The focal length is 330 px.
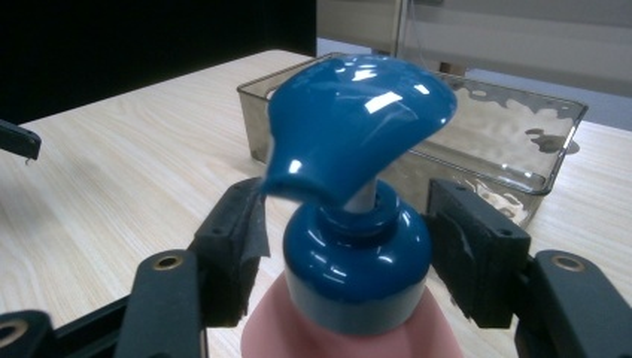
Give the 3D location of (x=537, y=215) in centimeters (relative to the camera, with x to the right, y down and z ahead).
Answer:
(18.4, 3.0, 26.6)

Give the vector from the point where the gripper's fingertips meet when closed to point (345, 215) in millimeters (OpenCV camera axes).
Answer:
(-3, 1, -49)

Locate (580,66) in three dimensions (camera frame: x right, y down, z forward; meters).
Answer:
(1.008, -0.428, 1.223)

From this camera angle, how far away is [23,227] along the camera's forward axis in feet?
0.90

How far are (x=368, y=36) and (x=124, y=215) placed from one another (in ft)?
5.80

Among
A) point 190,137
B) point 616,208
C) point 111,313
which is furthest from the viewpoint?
point 190,137

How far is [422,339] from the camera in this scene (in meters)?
0.08

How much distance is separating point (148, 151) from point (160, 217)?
12.5 centimetres

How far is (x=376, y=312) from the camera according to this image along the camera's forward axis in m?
0.07

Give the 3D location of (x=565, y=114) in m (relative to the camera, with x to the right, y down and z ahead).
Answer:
(0.208, -0.054, 0.267)

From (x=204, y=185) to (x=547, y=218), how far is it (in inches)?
11.90

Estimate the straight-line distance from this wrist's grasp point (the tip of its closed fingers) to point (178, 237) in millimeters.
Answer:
193

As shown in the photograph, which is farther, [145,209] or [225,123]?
[225,123]

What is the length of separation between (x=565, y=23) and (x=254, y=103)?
142.3cm

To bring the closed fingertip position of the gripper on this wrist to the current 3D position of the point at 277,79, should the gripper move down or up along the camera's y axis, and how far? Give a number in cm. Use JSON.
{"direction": "up", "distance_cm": 11.0}

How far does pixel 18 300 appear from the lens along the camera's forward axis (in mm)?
218

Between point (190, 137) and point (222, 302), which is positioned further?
point (190, 137)

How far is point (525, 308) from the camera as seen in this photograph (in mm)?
64

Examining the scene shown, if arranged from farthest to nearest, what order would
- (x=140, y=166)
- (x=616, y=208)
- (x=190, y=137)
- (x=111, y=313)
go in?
(x=190, y=137) > (x=140, y=166) > (x=616, y=208) > (x=111, y=313)

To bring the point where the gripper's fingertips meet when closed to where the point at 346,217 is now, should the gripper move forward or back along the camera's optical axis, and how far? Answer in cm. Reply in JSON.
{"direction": "back", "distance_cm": 4.9}

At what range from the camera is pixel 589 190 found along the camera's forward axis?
289mm

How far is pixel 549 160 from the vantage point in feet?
0.96

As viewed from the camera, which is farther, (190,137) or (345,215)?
(190,137)

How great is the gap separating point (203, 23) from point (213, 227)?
1.35 m

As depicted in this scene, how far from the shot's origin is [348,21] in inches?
72.02

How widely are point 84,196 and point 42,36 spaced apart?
781mm

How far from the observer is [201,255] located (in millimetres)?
68
